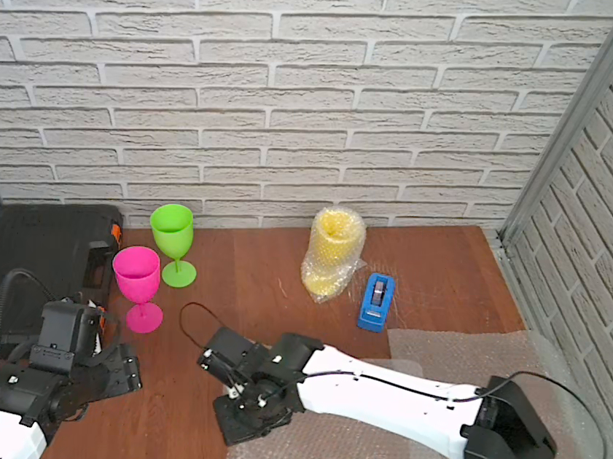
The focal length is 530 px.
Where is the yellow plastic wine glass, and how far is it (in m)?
(335, 251), 1.001 m
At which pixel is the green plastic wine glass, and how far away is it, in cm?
(173, 225), 104.0 cm
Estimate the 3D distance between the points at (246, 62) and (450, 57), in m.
0.37
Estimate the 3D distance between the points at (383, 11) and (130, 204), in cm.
64.6
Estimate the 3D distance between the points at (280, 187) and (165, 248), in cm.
31.4
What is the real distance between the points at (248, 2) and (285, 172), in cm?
36.8
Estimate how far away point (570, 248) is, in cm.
105.1
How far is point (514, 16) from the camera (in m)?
0.89
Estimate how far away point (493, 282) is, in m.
1.15
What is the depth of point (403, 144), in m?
1.09
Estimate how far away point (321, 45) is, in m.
0.93
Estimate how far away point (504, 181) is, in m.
1.16
